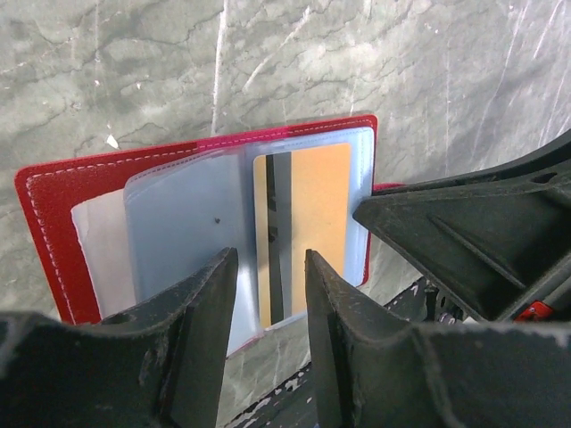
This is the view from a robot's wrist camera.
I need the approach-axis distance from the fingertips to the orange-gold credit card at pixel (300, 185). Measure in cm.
That'd be 3.0 cm.

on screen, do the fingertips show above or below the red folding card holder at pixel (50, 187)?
In the picture, the fingertips are below the red folding card holder at pixel (50, 187).

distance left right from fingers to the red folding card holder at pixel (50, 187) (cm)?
From here, 7.6 cm left.

